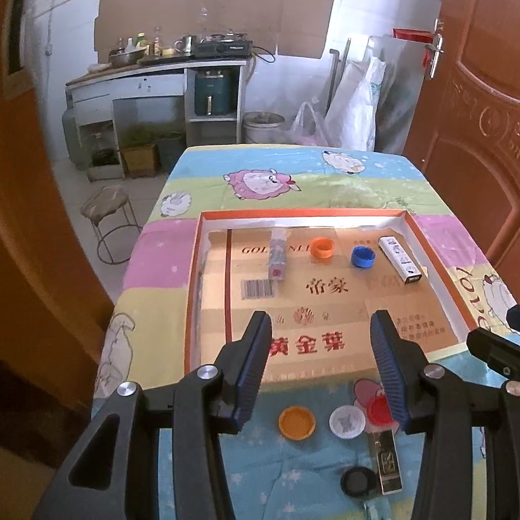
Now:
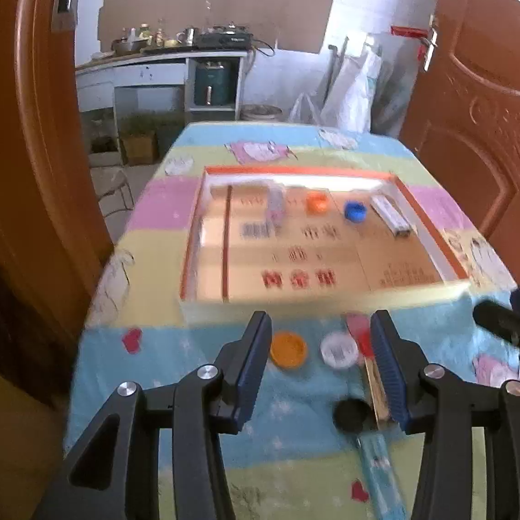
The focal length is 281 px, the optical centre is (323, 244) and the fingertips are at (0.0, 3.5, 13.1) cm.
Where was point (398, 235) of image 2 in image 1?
[408, 282]
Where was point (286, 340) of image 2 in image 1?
[295, 413]
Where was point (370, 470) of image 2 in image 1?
out of view
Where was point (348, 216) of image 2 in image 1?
[355, 264]
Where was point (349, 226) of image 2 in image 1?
[357, 276]
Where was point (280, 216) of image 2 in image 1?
[283, 270]
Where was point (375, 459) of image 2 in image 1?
out of view
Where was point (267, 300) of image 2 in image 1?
[274, 370]
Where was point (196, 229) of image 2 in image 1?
[196, 288]
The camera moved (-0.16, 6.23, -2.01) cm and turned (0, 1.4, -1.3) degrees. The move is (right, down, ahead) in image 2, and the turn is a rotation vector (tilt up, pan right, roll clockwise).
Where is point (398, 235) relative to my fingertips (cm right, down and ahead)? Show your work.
In image 1: (408, 282)
Lens distortion: small
Corrected for the turn = (408, 282) rotated by (0, -1.4, 1.3) degrees = (400, 284)
Parallax in y = 284 - 235 = 49 px
Pixels from centre = 284 - 244 = 40 px
Depth = (focal length × move down - pixels from centre × move ahead) / parallax = (281 × 6.23 - 40 × (-2.01)) / 49 = (1750.63 - (-80.4)) / 49 = 1831.03 / 49 = 37.4 cm
Right of the camera ≈ 10.2 cm
Down from the camera ≈ -1.3 cm
From the fingertips = (right, down, depth) - fingertips = (10.2, -1.3, 37.4) - (0.0, 3.5, 13.1) = (10.2, -4.8, 24.3) cm
Is that point where the fingertips would close? no
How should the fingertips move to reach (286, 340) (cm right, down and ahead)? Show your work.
In image 1: (295, 413)
Lens distortion: too large to triangulate
Depth ≈ 22.4 cm
Right of the camera ≈ -3.0 cm
Down from the camera ≈ 8.0 cm
From the fingertips = (right, down, depth) - fingertips = (-3.0, 8.0, 22.4) - (0.0, 3.5, 13.1) = (-3.0, 4.5, 9.3) cm
Is that point where the fingertips would close? no
